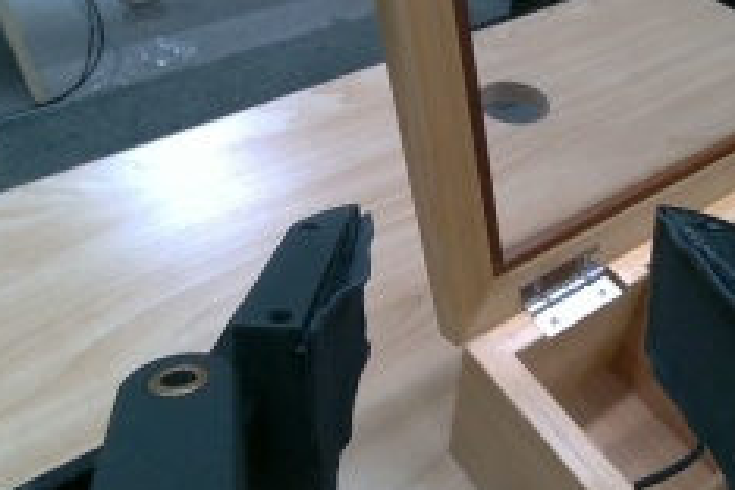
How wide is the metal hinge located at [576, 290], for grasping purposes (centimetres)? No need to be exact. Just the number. 2
